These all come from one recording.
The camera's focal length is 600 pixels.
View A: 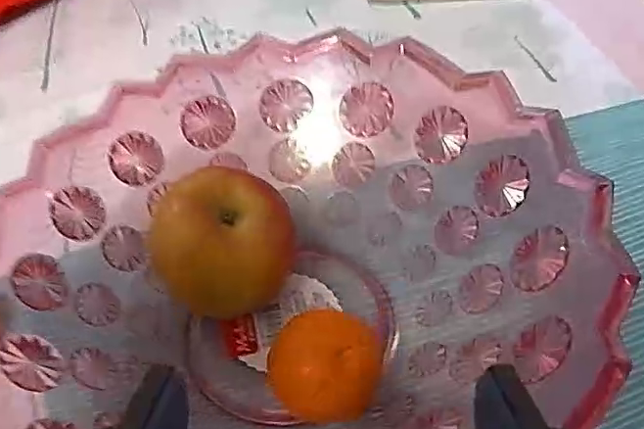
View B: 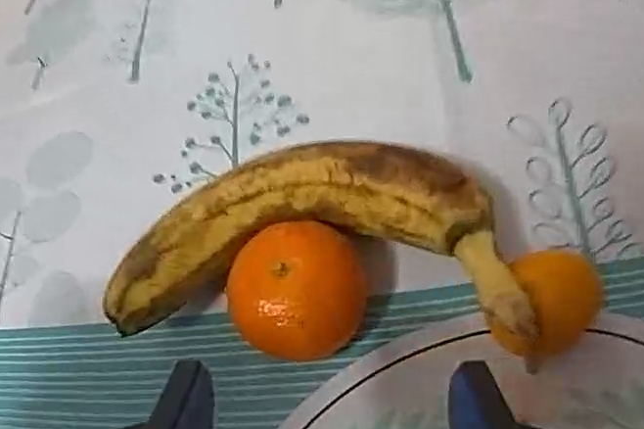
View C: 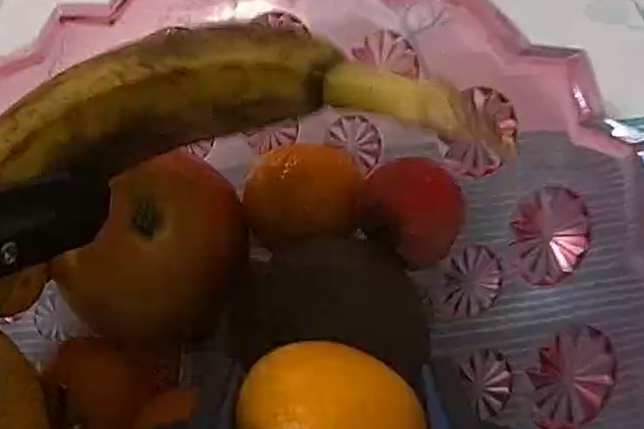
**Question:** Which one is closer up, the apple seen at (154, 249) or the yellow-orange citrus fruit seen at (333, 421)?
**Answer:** yellow-orange citrus fruit

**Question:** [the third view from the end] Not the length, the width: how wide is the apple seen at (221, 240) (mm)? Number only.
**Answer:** 63

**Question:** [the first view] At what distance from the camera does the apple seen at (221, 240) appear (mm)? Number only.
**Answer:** 242

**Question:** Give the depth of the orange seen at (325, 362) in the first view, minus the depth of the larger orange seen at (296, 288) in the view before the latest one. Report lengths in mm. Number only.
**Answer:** 39

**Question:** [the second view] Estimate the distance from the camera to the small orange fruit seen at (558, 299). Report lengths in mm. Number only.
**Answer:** 159

